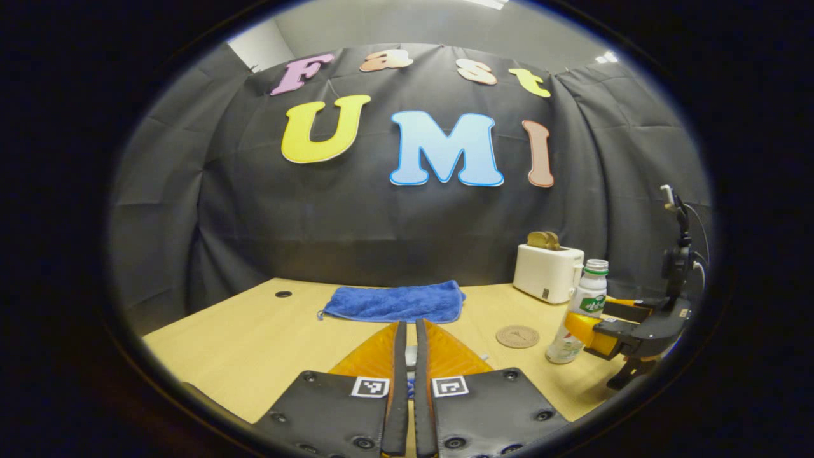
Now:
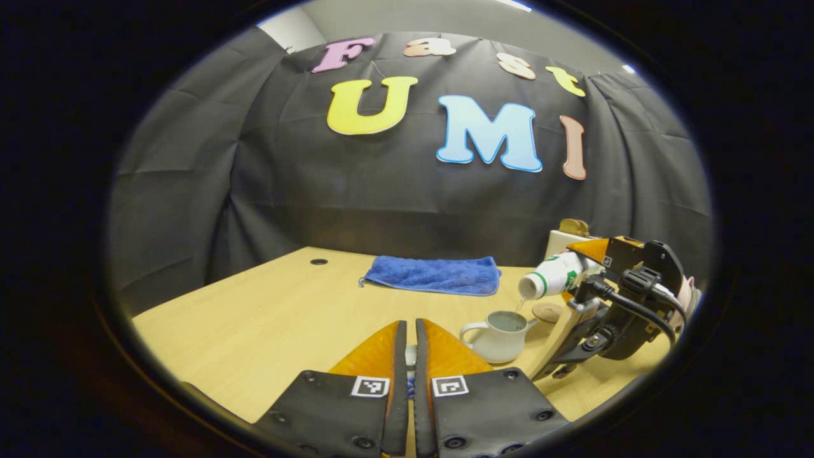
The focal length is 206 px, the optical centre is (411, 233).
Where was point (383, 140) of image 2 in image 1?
[336, 166]
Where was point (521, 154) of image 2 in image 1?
[479, 168]
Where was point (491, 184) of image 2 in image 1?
[450, 203]
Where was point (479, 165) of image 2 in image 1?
[435, 184]
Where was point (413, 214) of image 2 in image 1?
[370, 242]
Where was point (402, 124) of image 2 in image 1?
[355, 148]
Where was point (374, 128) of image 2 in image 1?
[326, 154]
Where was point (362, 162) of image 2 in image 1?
[316, 191]
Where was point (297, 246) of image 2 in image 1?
[265, 277]
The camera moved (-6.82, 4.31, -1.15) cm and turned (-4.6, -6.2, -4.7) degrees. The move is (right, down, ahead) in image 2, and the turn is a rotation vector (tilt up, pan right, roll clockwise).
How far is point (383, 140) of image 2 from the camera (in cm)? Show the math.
Same point in image 1: (336, 166)
Lens distortion: too large to triangulate
Depth ≈ 65.2 cm
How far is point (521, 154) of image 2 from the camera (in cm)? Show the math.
Same point in image 1: (479, 168)
Lens distortion: too large to triangulate
Depth ≈ 62.3 cm
